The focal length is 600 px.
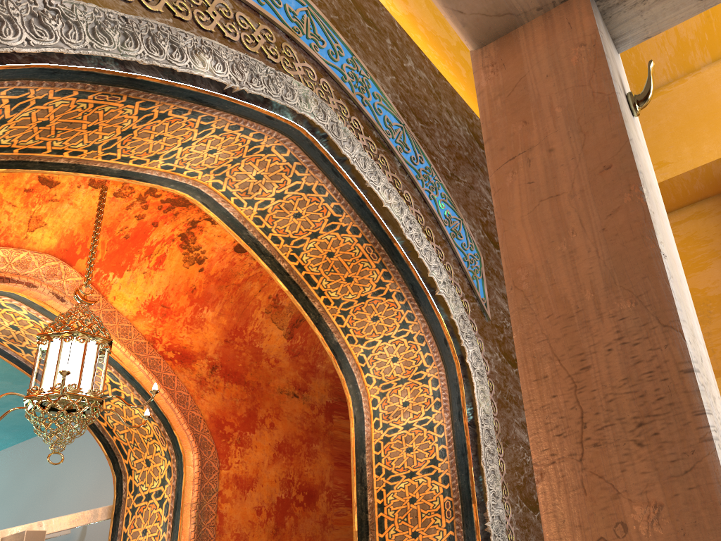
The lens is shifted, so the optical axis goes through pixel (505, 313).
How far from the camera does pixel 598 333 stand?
2.88ft

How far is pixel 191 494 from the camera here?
585 centimetres

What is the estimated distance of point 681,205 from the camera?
737 centimetres

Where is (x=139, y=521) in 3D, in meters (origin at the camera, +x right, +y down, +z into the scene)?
(-3.66, 2.10, 6.05)

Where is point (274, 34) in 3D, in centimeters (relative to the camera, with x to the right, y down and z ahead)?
(-154, -183, 393)

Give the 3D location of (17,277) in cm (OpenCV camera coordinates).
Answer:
(-405, -30, 497)

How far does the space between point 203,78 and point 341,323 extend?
2.28 meters

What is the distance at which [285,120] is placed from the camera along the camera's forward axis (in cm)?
377

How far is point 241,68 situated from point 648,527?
11.5 ft

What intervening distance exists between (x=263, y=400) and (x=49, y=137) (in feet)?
14.7

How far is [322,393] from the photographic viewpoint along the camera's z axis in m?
8.00

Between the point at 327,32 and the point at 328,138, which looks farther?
the point at 327,32

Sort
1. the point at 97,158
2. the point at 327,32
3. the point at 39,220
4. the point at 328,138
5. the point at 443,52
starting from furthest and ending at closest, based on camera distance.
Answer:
the point at 443,52 > the point at 39,220 > the point at 327,32 > the point at 328,138 > the point at 97,158

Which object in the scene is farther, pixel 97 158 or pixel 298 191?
pixel 298 191

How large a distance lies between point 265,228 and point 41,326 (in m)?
2.67

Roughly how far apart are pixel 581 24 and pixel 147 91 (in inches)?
110

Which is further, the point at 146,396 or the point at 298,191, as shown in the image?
the point at 146,396

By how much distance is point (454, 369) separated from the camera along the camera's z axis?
4830 mm

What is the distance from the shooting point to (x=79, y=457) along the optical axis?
7.89 m

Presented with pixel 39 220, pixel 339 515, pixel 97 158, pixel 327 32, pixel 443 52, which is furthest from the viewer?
pixel 339 515

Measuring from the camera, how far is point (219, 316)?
6658 millimetres

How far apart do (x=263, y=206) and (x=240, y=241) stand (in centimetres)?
44

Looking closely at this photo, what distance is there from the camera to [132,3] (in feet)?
9.61
